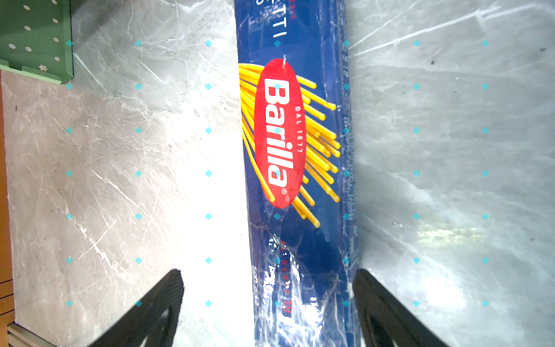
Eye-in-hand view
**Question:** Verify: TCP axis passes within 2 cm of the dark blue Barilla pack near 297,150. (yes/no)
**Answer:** No

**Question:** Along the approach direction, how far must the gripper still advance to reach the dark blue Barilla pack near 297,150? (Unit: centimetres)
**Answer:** 4.3 cm

